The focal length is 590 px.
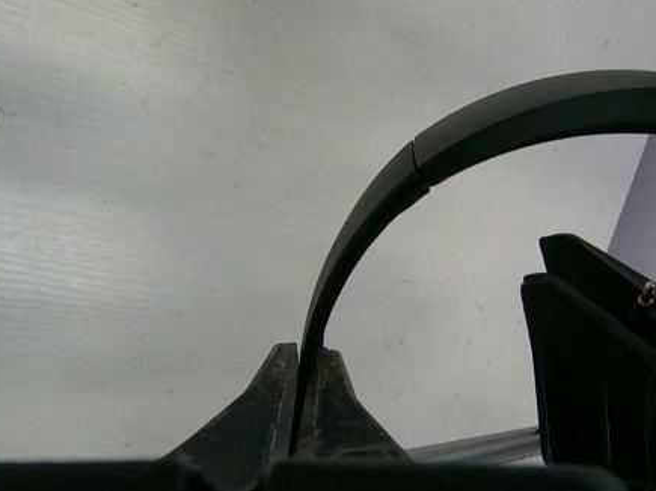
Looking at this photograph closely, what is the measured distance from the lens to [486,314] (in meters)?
0.554

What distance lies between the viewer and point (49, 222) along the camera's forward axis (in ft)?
0.905

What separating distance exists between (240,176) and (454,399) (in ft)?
1.106

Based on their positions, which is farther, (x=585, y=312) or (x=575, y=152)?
(x=575, y=152)

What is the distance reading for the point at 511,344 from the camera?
603mm

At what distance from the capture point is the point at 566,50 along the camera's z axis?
51.7 cm

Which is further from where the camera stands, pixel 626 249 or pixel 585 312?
pixel 626 249

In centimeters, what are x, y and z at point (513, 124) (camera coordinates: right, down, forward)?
(3.1, -2.0, 10.0)

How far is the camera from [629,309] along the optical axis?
218 millimetres

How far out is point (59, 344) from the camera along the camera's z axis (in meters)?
0.294

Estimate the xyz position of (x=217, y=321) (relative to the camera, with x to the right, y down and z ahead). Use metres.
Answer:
(-0.066, 0.046, 0.354)

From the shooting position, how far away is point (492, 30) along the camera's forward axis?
446 millimetres

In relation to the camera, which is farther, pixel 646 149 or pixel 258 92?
pixel 646 149

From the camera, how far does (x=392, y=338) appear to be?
46.9 centimetres

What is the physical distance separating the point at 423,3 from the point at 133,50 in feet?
0.651

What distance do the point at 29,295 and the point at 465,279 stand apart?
0.351m

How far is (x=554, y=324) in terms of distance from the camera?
0.208 metres

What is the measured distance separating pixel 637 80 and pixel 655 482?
0.453 feet

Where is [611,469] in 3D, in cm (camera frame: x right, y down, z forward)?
(10.6, 8.4, 21.3)

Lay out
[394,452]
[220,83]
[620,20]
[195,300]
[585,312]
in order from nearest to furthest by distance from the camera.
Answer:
[394,452] < [585,312] < [220,83] < [195,300] < [620,20]

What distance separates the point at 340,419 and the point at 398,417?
1.437ft

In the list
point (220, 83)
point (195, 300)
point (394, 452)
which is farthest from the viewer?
point (195, 300)

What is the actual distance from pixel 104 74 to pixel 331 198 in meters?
0.159
